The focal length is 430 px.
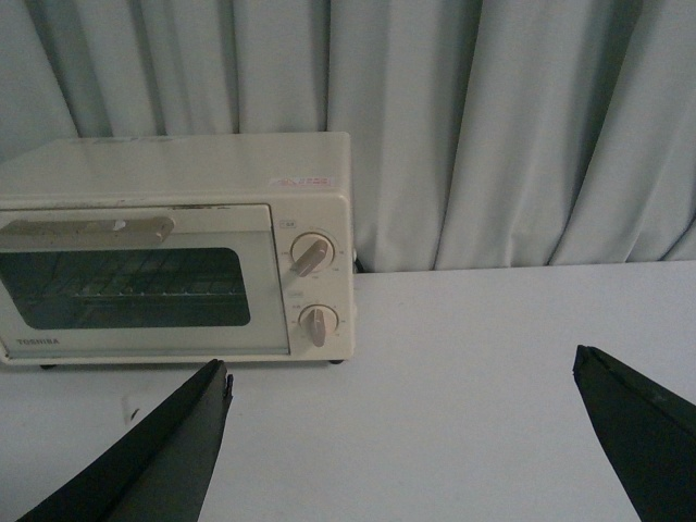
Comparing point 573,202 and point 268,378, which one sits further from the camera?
point 573,202

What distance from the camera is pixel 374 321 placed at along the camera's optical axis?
53.8cm

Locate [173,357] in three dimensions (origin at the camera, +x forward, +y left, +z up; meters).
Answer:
(0.433, 0.176, -0.091)

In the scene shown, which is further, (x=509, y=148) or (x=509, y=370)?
(x=509, y=148)

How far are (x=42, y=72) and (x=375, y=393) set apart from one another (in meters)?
0.505

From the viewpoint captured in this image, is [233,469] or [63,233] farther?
[233,469]

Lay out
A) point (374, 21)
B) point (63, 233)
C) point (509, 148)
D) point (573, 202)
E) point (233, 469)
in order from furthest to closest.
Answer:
point (573, 202) → point (509, 148) → point (374, 21) → point (233, 469) → point (63, 233)

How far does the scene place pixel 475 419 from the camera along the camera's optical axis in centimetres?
40.7

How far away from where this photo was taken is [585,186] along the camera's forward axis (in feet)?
1.811

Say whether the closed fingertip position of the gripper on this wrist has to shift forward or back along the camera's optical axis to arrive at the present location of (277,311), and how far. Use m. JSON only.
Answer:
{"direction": "forward", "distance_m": 0.303}

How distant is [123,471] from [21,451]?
0.429m

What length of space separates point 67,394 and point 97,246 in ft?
0.665

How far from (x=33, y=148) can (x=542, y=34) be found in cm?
59.9

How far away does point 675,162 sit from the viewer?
53.9 cm

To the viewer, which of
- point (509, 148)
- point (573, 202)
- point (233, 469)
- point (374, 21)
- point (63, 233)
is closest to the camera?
point (63, 233)

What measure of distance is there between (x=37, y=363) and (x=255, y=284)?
252mm

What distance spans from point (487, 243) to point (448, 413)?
0.915ft

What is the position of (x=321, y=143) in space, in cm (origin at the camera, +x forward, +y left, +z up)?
(47.0, 3.0, 13.4)

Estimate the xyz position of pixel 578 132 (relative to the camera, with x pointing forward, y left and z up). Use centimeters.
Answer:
(52.5, -28.0, 16.4)

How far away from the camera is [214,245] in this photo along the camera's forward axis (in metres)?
0.369

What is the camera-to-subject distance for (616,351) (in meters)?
0.482

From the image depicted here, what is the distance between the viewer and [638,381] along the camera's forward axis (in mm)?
84

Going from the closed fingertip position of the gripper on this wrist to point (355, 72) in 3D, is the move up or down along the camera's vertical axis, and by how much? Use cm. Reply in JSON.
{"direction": "up", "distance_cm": 23.5}

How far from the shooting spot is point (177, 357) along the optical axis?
43.3 centimetres

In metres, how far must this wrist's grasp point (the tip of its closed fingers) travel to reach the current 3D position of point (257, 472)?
0.316

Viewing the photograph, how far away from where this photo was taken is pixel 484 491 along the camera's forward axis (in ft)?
1.140

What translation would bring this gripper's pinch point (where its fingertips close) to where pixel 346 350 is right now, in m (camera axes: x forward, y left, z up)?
(0.326, 0.010, -0.060)
